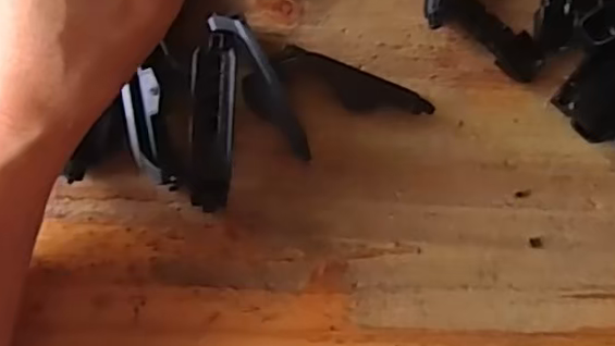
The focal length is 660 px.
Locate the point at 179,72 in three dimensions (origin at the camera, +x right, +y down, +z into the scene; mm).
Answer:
(-56, -44, 285)

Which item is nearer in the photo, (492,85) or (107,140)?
(107,140)

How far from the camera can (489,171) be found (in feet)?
1.031

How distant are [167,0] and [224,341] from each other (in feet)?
0.494

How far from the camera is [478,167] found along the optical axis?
12.37 inches

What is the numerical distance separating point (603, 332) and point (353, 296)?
11.8 centimetres

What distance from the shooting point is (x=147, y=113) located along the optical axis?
28.2 cm

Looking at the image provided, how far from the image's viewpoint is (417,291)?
0.300 metres

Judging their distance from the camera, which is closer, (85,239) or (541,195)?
(85,239)

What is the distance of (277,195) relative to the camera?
11.69 inches

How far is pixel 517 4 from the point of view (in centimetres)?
32.3

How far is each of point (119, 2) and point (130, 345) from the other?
0.496 feet

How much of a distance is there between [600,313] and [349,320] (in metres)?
0.117

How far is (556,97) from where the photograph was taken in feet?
1.051

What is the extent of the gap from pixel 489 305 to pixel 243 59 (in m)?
0.157

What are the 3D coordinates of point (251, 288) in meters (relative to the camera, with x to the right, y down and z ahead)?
(-0.024, 0.051, 0.292)

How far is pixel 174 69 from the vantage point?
0.286m

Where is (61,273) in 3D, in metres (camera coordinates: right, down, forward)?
(-0.106, 0.043, 0.283)

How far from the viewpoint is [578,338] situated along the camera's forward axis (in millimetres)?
306

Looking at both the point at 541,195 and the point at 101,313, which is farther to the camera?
the point at 541,195

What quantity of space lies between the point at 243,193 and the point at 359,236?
56 millimetres
